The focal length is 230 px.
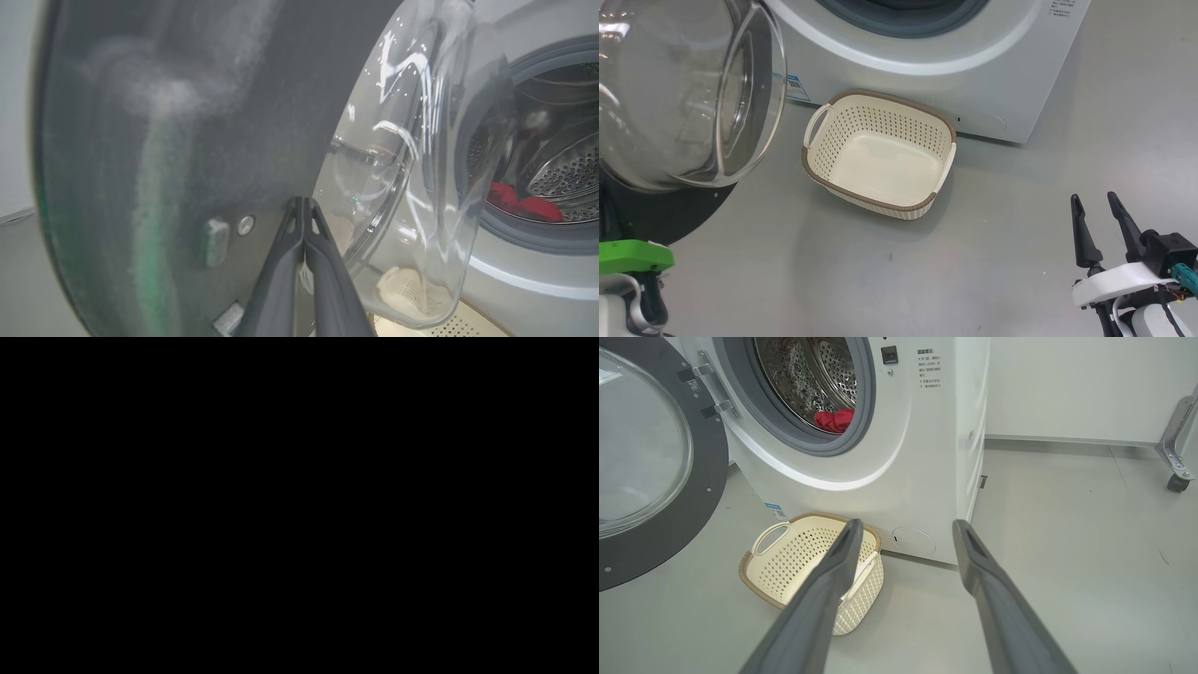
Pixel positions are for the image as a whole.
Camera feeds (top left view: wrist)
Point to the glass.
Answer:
[411, 164]

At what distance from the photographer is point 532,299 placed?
0.411m

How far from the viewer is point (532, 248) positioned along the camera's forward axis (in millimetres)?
400

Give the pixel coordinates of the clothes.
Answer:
(519, 203)

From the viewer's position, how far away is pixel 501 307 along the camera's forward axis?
44.9 cm

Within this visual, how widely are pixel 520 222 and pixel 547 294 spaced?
0.137 metres

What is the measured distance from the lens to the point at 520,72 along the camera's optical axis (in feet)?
1.115

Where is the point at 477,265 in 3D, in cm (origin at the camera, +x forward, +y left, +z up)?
(46.1, -36.3, -17.8)

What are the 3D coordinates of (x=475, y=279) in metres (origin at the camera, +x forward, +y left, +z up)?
(0.470, -0.367, -0.210)

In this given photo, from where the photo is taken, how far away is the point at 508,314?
0.441m

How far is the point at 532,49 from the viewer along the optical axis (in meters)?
0.320

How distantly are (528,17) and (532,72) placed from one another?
0.080 meters

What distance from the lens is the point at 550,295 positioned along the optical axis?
38.9 cm

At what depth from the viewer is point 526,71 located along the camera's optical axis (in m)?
0.334
